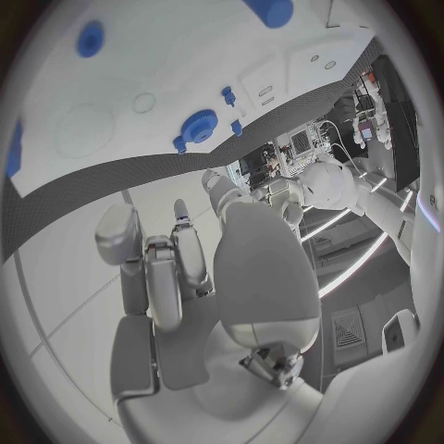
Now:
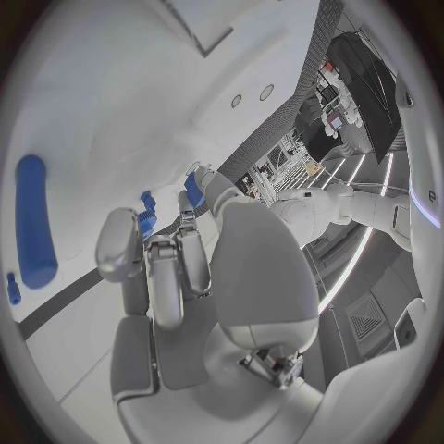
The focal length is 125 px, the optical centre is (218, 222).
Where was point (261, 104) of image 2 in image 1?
[323, 71]
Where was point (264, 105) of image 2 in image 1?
[323, 74]
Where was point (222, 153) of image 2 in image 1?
[282, 96]
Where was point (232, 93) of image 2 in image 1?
[314, 52]
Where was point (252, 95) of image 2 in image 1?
[322, 62]
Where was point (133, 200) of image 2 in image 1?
[219, 85]
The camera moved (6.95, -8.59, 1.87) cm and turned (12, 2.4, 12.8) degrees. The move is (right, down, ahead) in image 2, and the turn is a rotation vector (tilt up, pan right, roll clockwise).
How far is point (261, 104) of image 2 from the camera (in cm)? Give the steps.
Same point in image 1: (323, 71)
Lens distortion: too large to triangulate
Depth ≈ 14.1 cm
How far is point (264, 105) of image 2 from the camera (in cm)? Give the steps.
Same point in image 1: (323, 74)
Lens distortion: too large to triangulate
Depth ≈ 15.0 cm
